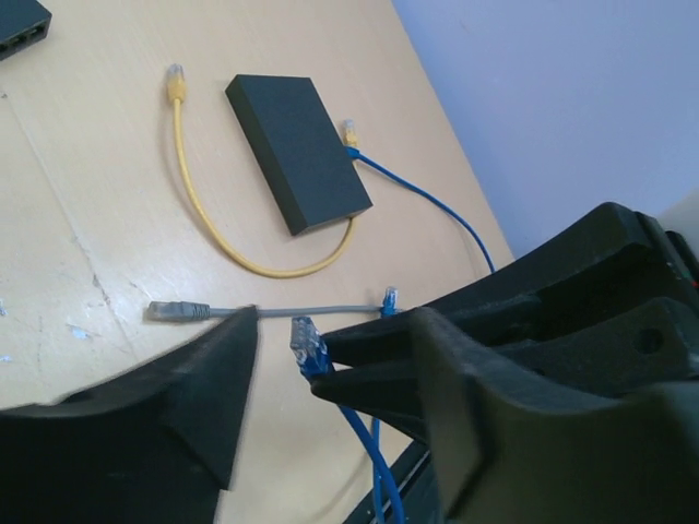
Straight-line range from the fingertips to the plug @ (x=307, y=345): 1.6 cm.
